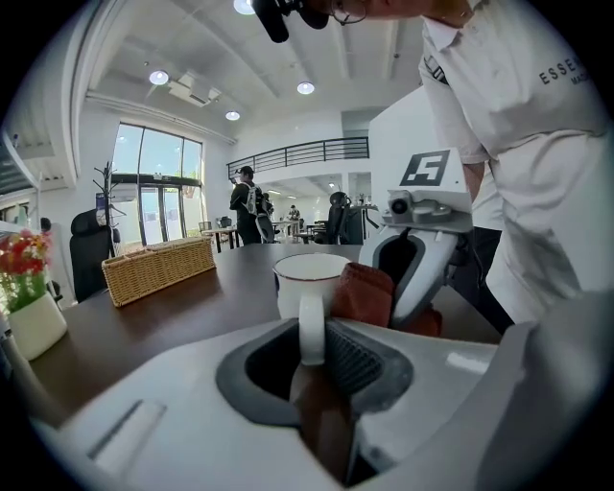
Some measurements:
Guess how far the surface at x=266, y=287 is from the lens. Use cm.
28.7
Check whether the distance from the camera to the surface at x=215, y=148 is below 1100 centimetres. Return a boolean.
True
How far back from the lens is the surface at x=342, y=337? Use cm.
7.3
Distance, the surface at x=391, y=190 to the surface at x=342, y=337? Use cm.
16.2
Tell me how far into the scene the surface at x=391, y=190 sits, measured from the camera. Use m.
0.150
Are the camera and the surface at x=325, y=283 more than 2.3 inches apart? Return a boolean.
True
